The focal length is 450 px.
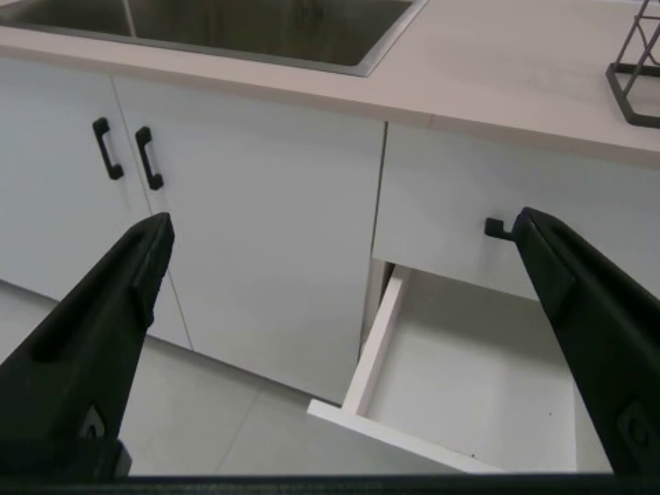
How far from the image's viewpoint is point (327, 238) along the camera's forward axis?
0.651m

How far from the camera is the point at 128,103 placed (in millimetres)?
619

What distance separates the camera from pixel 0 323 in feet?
3.678

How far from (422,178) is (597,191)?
18.4 cm

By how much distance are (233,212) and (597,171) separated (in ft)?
1.558

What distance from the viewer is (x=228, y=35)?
0.957 m

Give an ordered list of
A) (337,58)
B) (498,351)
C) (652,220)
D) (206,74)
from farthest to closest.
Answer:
(337,58), (498,351), (206,74), (652,220)

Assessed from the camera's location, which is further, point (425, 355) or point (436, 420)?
point (425, 355)

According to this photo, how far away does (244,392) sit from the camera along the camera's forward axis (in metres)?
1.016

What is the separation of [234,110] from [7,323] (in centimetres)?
97.5

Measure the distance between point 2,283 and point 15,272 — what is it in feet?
0.684

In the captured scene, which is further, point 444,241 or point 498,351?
point 498,351

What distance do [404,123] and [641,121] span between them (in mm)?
236

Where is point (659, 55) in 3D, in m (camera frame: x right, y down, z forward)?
(0.465, -0.271, 0.649)

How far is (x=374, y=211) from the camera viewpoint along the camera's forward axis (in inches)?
23.49

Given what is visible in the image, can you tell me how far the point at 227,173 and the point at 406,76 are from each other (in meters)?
0.275

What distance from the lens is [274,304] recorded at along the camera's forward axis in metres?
0.787

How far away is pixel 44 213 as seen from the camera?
85.7 cm

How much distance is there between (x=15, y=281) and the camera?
1080mm

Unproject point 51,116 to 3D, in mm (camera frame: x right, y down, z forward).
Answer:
(-436, -206, 687)

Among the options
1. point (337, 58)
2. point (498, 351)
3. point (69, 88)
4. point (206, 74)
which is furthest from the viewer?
point (337, 58)

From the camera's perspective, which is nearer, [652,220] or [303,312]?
[652,220]

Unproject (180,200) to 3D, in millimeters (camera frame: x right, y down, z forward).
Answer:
(-237, -75, 704)
